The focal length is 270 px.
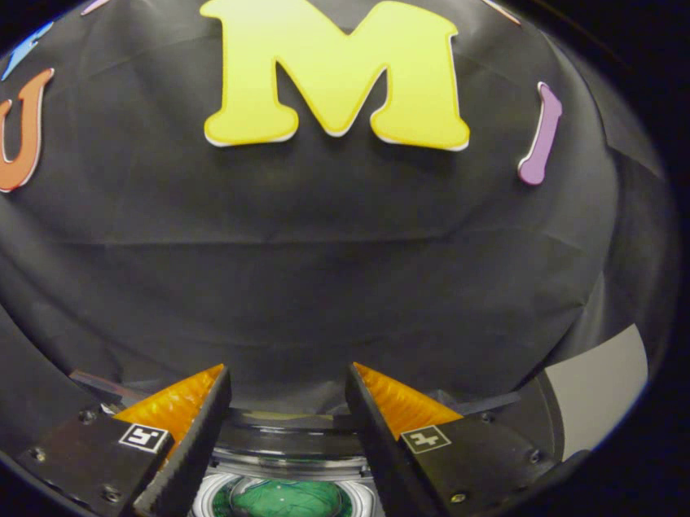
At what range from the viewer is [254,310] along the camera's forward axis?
494 millimetres

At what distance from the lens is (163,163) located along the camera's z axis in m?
0.287

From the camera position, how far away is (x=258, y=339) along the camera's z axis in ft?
1.838

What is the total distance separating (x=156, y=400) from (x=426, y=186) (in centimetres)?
41.8

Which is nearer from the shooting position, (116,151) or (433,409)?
(433,409)

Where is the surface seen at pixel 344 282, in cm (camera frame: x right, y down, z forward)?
(-0.1, 5.0, 48.1)

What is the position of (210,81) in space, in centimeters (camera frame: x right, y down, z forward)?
(-15.0, -26.4, 23.2)

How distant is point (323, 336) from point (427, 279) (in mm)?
270

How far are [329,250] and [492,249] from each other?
1.160 feet

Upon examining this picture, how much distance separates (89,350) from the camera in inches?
20.29

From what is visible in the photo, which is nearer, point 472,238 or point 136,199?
point 136,199

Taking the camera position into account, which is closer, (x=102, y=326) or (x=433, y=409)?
(x=433, y=409)

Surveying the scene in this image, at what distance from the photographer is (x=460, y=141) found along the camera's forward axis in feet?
1.026

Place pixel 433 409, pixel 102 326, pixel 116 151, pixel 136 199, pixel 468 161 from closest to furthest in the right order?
pixel 433 409 < pixel 116 151 < pixel 136 199 < pixel 468 161 < pixel 102 326

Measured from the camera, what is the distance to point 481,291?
583 mm

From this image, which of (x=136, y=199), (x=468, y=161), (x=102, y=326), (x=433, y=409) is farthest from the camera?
(x=102, y=326)

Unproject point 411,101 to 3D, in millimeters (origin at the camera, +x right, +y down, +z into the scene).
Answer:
(97, -230, 280)

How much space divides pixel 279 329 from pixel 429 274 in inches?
13.35

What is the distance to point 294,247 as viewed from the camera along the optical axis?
16.26 inches

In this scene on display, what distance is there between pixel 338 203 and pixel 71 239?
0.517 m

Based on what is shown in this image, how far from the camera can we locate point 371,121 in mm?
292

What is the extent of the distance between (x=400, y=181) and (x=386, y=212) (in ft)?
0.193

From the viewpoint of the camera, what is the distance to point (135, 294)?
425 millimetres
